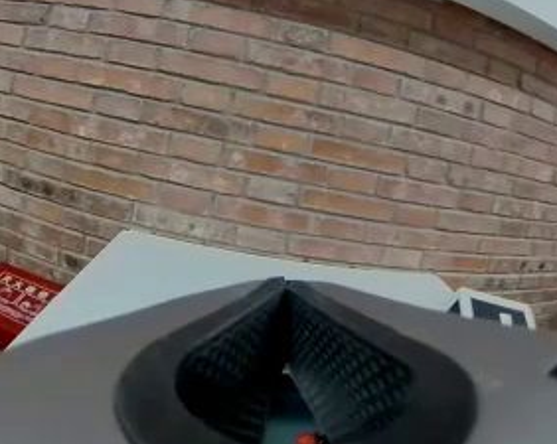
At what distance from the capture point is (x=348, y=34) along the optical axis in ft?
1.772

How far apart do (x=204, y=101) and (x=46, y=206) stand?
1.565ft

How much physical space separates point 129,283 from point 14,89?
0.543 metres

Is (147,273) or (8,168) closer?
(147,273)

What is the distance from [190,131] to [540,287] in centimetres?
122.1

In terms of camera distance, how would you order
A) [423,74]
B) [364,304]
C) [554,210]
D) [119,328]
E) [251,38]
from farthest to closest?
[554,210] → [423,74] → [251,38] → [364,304] → [119,328]

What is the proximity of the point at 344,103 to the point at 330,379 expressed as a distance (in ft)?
1.972

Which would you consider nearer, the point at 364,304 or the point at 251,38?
the point at 364,304

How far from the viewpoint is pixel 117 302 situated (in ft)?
1.493

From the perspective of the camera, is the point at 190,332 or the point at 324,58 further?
the point at 324,58

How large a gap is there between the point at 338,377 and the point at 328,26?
2.102 ft

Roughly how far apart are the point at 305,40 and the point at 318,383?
2.023ft

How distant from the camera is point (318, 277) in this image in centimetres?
69.3

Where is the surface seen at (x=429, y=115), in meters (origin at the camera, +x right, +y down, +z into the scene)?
(0.359, -0.235, 0.622)

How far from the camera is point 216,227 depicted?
26.86 inches

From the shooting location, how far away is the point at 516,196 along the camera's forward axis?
2.398 feet

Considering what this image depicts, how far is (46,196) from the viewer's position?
0.628 metres

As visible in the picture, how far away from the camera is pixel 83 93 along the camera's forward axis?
547 millimetres

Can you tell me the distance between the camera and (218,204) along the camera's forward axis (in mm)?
661

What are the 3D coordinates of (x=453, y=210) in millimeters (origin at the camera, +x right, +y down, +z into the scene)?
(452, -12, 721)

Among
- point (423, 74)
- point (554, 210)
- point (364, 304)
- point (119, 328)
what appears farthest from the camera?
point (554, 210)

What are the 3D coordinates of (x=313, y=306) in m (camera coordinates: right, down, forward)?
(0.011, 0.028, 0.102)

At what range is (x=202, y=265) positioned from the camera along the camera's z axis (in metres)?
0.627
